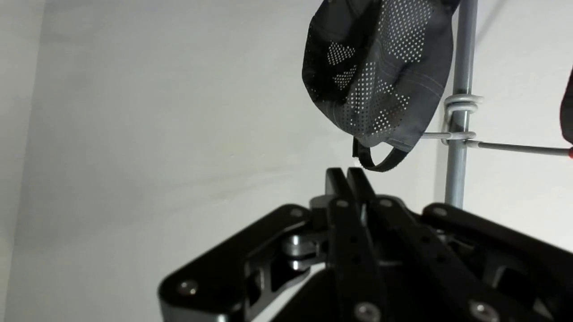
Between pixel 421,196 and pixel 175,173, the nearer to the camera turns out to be pixel 421,196.
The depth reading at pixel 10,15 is 101.6 centimeters.
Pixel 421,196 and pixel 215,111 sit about 55.1 centimeters from each other.
